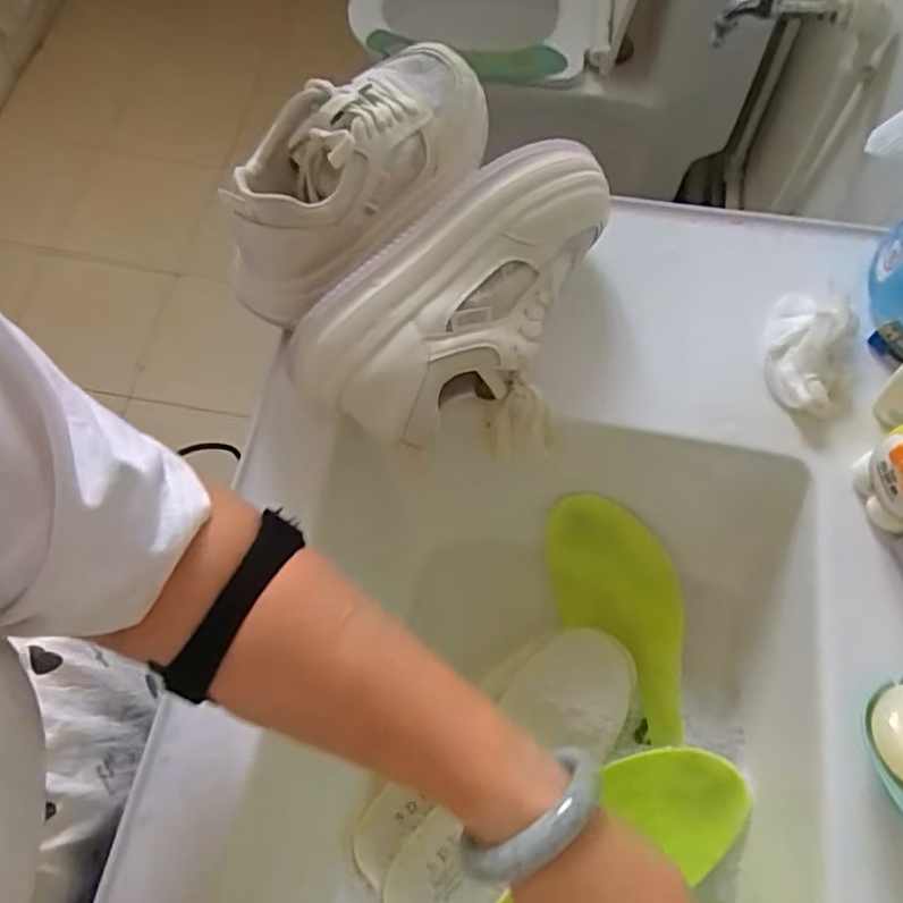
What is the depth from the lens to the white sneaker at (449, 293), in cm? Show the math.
Edges: (298, 386), (592, 156)
True size across the line of sight ~ 24.9 cm
Apparent size = sqrt((592 - 298)**2 + (386 - 156)**2) = 373 px
Focal length ~ 720 px
Depth = focal length * true size / apparent size = 720 * 24.9 / 373 = 48.1 cm
